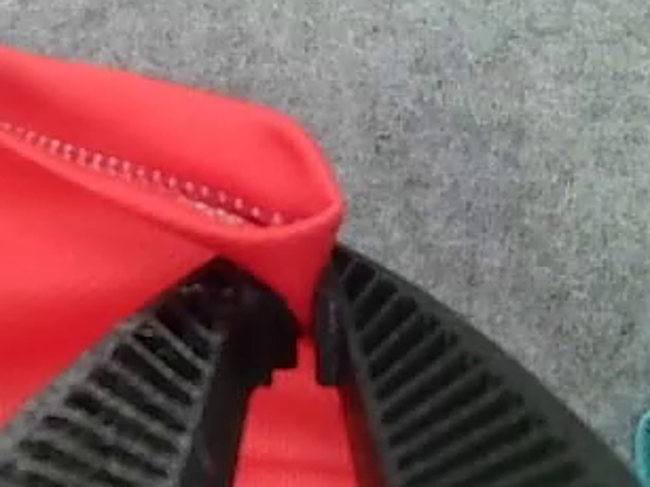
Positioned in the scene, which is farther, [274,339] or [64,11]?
[64,11]

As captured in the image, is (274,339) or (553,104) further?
(553,104)

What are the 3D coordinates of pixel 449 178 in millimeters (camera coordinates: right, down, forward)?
(23, -12, 179)

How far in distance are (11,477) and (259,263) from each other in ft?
0.151

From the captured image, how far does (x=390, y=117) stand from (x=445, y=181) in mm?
16

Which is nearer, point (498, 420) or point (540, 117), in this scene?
point (498, 420)

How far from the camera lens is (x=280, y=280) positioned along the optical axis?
0.431 feet

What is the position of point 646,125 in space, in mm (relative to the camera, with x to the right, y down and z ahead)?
(62, -23, 183)

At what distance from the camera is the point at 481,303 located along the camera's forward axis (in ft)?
0.573

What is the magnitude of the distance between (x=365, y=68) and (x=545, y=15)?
0.126 feet

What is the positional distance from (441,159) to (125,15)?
0.218 feet

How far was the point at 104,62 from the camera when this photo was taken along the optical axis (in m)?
0.179

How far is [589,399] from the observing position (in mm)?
173

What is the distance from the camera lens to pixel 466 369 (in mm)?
109

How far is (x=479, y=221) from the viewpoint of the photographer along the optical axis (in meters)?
0.178

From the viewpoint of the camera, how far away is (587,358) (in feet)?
0.571

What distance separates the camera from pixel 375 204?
0.581ft

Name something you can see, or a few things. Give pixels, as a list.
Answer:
- red shirt (11, 212)
